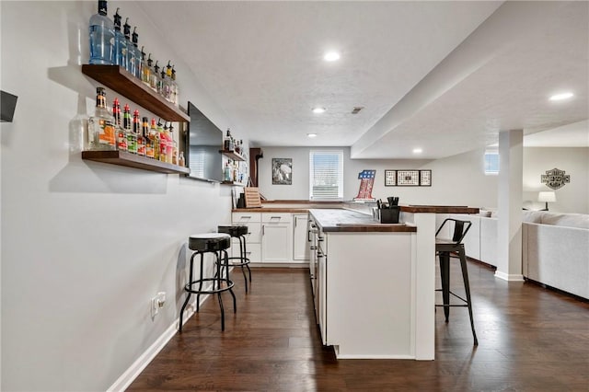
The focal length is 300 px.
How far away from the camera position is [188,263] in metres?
2.70

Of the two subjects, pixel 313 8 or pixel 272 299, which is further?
pixel 272 299

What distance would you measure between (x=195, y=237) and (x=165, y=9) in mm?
1600

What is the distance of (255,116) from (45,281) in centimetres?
341

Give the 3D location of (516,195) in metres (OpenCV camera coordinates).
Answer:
(2.96, -0.01, 4.02)

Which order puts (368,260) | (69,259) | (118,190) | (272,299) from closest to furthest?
(69,259) → (118,190) → (368,260) → (272,299)

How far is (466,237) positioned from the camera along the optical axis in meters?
5.42

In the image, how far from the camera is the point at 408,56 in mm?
2367

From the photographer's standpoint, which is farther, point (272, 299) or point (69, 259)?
point (272, 299)

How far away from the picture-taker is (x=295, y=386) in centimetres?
171

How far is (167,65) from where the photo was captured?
2174 millimetres

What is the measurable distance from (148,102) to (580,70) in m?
2.84

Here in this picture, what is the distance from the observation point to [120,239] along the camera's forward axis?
5.33 feet

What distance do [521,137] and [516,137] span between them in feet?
0.23

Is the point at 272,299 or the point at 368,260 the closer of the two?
the point at 368,260

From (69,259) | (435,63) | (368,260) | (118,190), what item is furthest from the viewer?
(435,63)

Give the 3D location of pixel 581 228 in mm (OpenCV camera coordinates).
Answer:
(3160, 360, 3326)

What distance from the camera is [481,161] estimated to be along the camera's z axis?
7012 millimetres

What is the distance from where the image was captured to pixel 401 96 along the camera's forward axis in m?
3.33

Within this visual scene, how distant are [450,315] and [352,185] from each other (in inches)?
167

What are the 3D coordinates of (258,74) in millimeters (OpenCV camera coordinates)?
(-330, -1108, 2740)

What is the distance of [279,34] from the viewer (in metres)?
2.07

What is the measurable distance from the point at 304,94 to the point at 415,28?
1.45 metres
